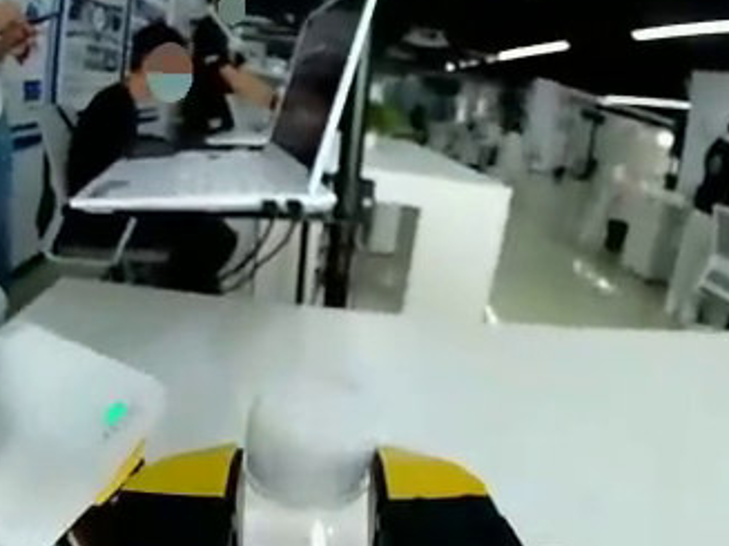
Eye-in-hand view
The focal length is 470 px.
How far is point (556, 203) beyond point (366, 368) as seen from the camera? A rough figure will do. Spell it out. -> Four hundred eighteen centimetres.
How far is point (504, 304) beyond point (469, 246) as seen from the camera? A rough figure will do. Spell it out. -> Ninety centimetres.
How far is point (618, 337) beyond point (667, 442) as seen from the camera? A rough figure will do. Spell it out. -> Twenty-three centimetres.
distance camera point (201, 330)
A rough figure will do. Spell it out. -> Forty-eight centimetres.
